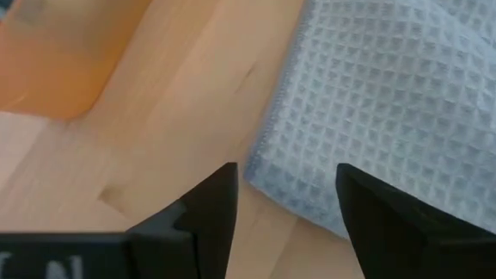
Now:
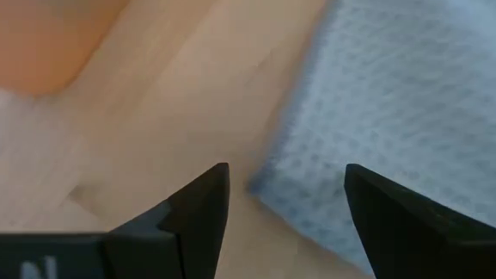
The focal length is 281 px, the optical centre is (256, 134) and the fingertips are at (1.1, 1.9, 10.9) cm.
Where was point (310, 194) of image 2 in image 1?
[294, 178]
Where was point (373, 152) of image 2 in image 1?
[348, 138]
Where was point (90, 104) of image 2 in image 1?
[111, 120]
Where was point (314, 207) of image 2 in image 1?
[298, 188]
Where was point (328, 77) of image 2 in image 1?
[305, 77]
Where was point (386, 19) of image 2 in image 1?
[349, 23]
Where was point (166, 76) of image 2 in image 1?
[171, 89]
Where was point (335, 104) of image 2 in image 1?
[311, 100]
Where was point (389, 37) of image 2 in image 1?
[353, 39]
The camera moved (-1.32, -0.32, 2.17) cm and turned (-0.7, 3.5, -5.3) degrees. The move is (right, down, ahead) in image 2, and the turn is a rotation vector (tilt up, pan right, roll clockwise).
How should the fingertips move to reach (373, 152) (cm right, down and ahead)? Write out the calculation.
Match in image 1: (348, 138)
Lens distortion: small
Without the rotation = (348, 138) rotated by (0.7, -3.5, 5.3) degrees = (329, 142)
Parallax in x = 329 - 373 = -44 px
Pixels from centre = 329 - 256 = 73 px
Depth = (focal length × move right - pixels from centre × move ahead) / parallax = (281 × (-1.32) - 73 × 2.17) / (-44) = (-370.92 - 158.41) / (-44) = -529.33 / (-44) = 12.0 cm
Right of the camera = (x - centre x) × depth / focal length = (373 - 256) × 12.0 / 281 = 5.0 cm
Down from the camera = (y - centre y) × depth / focal length = (152 - 134) × 12.0 / 281 = 0.8 cm
Offset = (right, down, depth) - fingertips = (5.0, 0.8, 12.0) - (1.1, 1.9, 10.9) = (3.9, -1.1, 1.1) cm
Between the fingers? maybe
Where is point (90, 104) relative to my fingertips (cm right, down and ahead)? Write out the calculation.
Match in image 1: (111, 120)
Lens distortion: small
Without the rotation = (111, 120) rotated by (0.7, -3.5, 5.3) degrees = (91, 101)
Parallax in y = 101 - 104 = -3 px, too small to triangulate
Estimated depth ≈ 12.5 cm
Right of the camera = (x - centre x) × depth / focal length = (90 - 256) × 12.5 / 281 = -7.4 cm
Down from the camera = (y - centre y) × depth / focal length = (104 - 134) × 12.5 / 281 = -1.3 cm
Offset = (right, down, depth) - fingertips = (-7.4, -1.3, 12.5) - (1.1, 1.9, 10.9) = (-8.5, -3.2, 1.6) cm
Between the fingers? no
